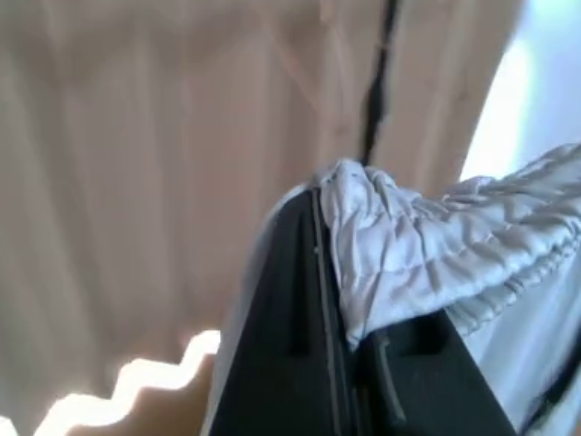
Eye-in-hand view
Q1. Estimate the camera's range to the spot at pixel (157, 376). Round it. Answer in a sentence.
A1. The spot at pixel (157, 376) sits about 115 centimeters away.

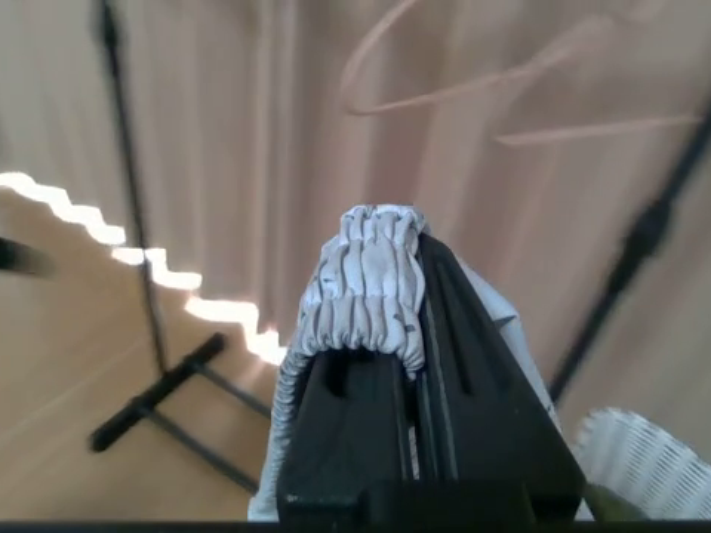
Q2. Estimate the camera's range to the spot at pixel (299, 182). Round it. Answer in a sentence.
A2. The spot at pixel (299, 182) sits about 98 centimeters away.

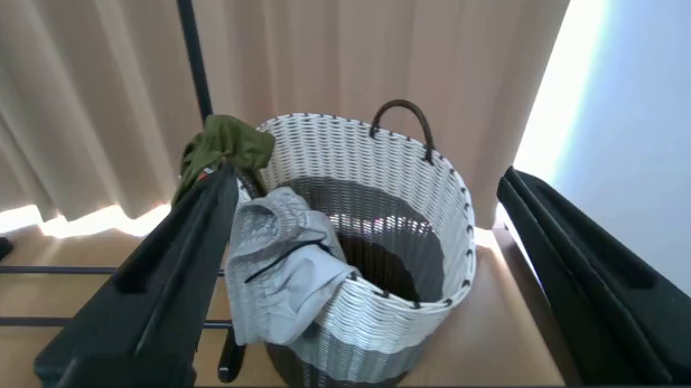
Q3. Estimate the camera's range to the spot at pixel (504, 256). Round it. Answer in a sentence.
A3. The spot at pixel (504, 256) sits about 98 centimeters away.

